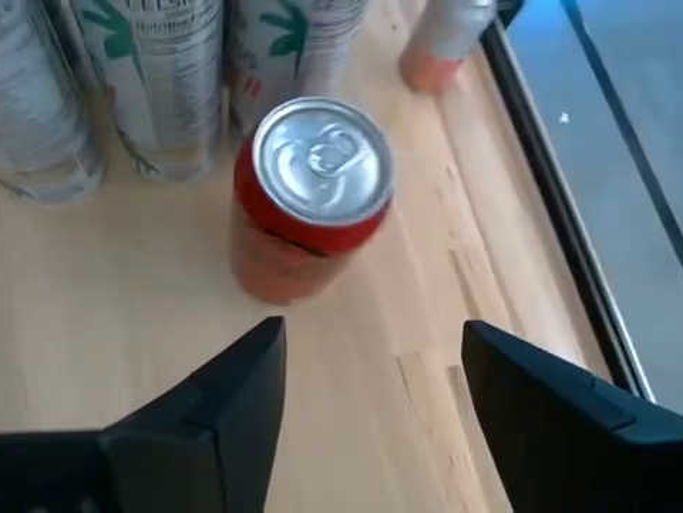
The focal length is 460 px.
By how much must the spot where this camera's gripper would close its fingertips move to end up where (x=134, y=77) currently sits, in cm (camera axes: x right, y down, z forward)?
(-9.6, -9.1, 7.8)

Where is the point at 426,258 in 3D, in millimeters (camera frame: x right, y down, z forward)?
(87, 2, 476)

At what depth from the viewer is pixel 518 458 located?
0.08 meters

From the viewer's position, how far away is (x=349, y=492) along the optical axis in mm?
391

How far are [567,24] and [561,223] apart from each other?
1872 mm

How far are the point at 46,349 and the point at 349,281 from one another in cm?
26.4

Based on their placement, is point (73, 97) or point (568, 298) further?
point (568, 298)

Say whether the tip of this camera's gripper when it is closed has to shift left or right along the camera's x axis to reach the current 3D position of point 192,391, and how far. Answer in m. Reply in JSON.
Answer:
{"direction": "left", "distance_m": 0.033}

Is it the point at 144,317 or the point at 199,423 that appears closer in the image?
the point at 199,423

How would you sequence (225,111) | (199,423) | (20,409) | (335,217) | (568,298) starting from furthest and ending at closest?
1. (568,298)
2. (20,409)
3. (225,111)
4. (335,217)
5. (199,423)

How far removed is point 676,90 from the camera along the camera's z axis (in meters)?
2.01

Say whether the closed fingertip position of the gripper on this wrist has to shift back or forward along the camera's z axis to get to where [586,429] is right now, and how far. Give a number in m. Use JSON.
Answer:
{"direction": "back", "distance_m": 0.047}

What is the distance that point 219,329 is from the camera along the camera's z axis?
0.865 feet

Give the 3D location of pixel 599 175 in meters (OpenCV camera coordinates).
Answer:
(0.988, -0.308, 1.750)

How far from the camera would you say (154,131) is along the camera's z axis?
0.23 metres

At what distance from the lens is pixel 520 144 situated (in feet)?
1.81

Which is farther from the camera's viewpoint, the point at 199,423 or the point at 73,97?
the point at 73,97

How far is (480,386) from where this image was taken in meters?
0.10

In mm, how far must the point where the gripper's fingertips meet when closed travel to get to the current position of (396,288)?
351

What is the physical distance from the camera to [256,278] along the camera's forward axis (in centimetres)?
23.5

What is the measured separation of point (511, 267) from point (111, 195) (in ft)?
1.29

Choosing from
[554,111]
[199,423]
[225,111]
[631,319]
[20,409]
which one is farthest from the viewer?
[554,111]

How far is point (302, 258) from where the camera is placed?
0.19 metres

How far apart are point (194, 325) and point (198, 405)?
0.21 meters

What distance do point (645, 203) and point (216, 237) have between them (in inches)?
77.18

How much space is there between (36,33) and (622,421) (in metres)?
0.21

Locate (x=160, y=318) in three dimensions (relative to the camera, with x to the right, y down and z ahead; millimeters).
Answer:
(-102, 35, 258)
